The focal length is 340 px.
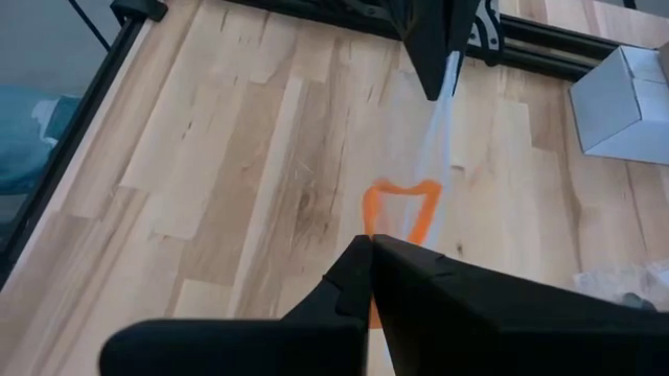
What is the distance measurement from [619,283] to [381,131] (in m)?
0.308

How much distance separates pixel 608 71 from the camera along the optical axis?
0.398 metres

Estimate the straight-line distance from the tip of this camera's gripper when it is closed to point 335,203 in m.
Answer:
0.243

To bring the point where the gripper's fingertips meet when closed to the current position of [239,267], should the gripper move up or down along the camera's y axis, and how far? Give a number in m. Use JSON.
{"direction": "down", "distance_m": 0.053}

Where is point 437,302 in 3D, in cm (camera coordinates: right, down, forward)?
(1.8, 2.0, 5.9)

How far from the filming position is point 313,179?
359 millimetres

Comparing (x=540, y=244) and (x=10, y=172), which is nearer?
(x=540, y=244)

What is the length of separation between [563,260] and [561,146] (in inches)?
5.84

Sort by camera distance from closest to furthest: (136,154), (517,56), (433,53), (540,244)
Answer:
(433,53) → (136,154) → (540,244) → (517,56)

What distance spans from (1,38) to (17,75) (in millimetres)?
171

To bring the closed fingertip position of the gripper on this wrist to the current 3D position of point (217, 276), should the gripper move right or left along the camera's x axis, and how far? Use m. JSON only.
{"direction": "left", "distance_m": 0.119}

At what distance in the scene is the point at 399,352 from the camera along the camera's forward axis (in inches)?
3.02

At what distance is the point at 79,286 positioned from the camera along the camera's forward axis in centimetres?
29.0

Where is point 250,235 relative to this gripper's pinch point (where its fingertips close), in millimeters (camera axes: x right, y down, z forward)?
(-94, 25, 218)

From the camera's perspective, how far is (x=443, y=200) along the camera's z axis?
37.1 cm

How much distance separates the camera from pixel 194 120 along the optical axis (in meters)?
0.365

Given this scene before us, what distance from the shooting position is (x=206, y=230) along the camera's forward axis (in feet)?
1.061

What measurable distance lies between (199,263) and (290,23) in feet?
1.040

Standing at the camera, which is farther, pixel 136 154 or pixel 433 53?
pixel 136 154

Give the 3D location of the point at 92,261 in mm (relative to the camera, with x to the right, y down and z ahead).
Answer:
(-217, 63, 299)

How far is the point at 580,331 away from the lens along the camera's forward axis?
0.113ft

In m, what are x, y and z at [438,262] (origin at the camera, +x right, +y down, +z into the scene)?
(0.023, 0.016, 0.075)

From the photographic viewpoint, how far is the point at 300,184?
35.5cm

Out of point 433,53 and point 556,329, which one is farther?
point 433,53

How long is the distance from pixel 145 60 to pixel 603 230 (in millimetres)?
561

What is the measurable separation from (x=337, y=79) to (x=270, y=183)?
157mm

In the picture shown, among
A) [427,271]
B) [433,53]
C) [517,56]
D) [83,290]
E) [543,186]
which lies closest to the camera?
[427,271]
